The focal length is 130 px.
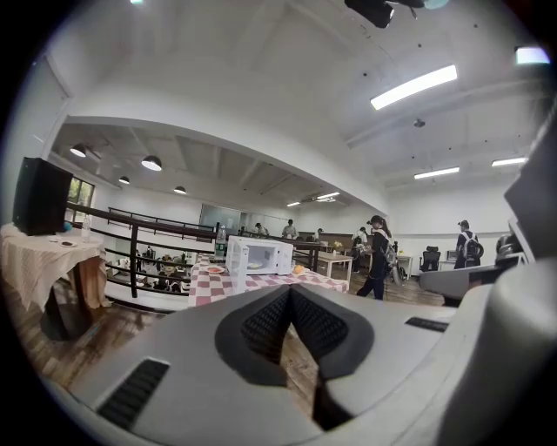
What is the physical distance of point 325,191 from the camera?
5.019 meters

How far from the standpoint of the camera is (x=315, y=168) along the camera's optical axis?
2.367m

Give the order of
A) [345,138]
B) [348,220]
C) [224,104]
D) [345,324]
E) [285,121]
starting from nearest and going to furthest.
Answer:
1. [345,324]
2. [224,104]
3. [285,121]
4. [345,138]
5. [348,220]

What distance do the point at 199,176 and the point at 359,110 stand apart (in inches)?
219.20

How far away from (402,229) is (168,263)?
262.98 inches

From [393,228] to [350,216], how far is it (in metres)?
1.928

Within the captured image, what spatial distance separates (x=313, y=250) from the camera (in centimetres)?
239.1

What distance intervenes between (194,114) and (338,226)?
6012 mm

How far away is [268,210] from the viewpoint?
18.820ft

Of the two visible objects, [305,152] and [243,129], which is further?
[305,152]

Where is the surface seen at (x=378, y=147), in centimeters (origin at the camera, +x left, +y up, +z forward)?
(-252.7, 197.7, 285.2)

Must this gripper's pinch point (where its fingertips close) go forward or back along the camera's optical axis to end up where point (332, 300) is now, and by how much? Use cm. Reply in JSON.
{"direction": "back", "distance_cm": 3.8}

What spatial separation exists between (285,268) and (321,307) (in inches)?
41.91

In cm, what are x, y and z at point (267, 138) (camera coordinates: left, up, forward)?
(27.6, 128.7, 184.5)

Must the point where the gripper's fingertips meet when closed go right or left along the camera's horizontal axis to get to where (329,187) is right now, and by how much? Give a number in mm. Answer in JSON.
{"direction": "right", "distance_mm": 978}

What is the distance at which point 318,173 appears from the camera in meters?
2.408

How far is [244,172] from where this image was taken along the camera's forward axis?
14.615 feet

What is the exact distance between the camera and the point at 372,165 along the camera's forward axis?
3.644 m

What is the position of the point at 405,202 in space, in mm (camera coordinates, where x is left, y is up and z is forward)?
(-4846, 713, 4174)

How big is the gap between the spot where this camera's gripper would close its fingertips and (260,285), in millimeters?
809

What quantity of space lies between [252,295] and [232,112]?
231.2 cm

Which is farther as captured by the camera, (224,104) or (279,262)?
(224,104)

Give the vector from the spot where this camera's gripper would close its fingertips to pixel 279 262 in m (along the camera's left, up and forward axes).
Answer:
(0.052, -0.296, 0.934)

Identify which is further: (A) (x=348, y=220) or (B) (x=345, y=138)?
(A) (x=348, y=220)

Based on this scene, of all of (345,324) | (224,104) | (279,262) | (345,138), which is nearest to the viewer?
(345,324)

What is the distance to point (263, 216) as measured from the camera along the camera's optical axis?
555.8 centimetres

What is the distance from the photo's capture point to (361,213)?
17.107 feet
